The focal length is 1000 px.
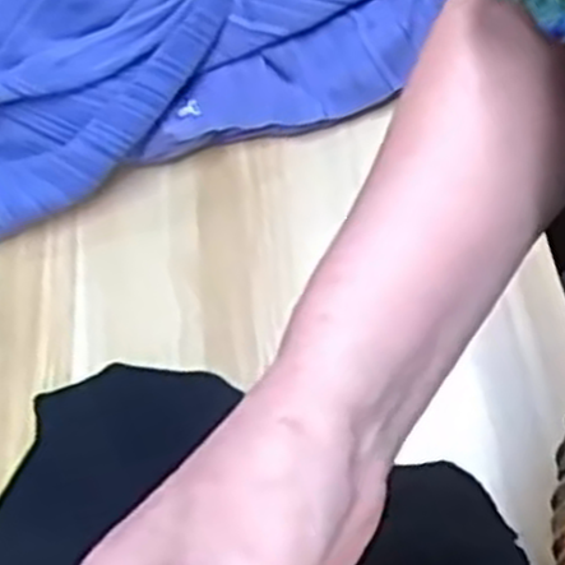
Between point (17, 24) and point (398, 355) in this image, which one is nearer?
point (398, 355)

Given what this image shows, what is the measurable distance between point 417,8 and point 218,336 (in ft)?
0.895

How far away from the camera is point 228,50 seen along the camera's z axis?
0.710 metres

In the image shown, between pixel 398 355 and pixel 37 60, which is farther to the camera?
pixel 37 60

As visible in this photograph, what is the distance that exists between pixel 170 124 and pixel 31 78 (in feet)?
0.322

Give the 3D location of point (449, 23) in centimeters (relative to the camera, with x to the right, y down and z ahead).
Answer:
(5.9, -9.2, 34.6)

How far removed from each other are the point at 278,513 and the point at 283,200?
0.465m

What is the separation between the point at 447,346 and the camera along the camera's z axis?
307mm

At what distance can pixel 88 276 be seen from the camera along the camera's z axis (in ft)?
2.285

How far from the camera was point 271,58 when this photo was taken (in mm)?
715

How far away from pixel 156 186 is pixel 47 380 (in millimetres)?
152

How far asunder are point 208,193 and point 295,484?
473mm

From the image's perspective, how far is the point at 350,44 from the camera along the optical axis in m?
0.716

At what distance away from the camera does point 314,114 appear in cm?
71.8

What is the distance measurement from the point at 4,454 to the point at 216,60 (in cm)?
29.6

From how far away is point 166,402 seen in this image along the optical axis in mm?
580

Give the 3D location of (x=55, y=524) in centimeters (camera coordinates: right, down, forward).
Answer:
(-11.1, 11.8, 52.2)

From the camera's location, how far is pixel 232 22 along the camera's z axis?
710 mm

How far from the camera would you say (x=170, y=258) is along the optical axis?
712 mm

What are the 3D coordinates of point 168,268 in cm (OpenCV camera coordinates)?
(-7.8, -1.1, 71.1)
